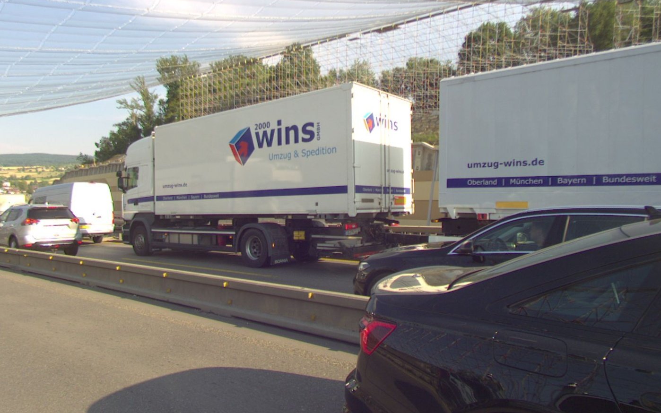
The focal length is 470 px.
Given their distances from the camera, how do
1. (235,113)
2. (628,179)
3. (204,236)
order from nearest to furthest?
1. (628,179)
2. (235,113)
3. (204,236)

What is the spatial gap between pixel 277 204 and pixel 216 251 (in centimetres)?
264

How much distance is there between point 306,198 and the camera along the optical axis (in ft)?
34.2

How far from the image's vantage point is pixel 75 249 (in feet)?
45.7

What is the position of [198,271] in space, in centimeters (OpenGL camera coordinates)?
(-321, -152, -1123)

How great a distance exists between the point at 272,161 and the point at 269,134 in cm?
64

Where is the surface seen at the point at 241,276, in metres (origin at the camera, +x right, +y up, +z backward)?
(-1.97, -1.50, -10.27)

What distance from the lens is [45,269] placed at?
10271 millimetres

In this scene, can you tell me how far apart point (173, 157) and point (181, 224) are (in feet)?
9.49

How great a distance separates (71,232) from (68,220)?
14.1 inches

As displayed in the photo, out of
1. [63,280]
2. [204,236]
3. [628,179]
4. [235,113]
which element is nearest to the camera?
[628,179]

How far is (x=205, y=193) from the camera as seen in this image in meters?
12.6

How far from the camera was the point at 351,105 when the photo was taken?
9.73 meters

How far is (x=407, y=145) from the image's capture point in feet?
37.9

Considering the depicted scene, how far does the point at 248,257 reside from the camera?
38.2ft

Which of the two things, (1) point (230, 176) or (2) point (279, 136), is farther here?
(1) point (230, 176)

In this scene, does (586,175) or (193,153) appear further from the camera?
(193,153)

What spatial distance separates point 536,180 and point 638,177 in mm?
1306

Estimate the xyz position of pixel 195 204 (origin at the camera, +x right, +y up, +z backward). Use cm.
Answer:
(-372, 6, -1282)

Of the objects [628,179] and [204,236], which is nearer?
[628,179]

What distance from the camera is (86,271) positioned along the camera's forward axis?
356 inches

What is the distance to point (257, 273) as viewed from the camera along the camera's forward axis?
10731mm

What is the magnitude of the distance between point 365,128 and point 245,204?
3.59 meters
